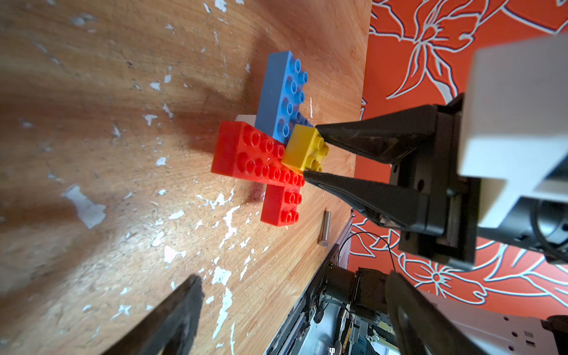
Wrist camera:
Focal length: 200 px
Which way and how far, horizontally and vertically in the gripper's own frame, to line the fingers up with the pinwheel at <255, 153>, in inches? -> You'd move 0.8 in left and 1.6 in up.
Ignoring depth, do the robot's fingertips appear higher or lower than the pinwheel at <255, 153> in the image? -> In the image, the robot's fingertips appear lower than the pinwheel at <255, 153>.
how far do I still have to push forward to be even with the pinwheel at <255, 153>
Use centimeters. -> Around 5.7 cm forward.
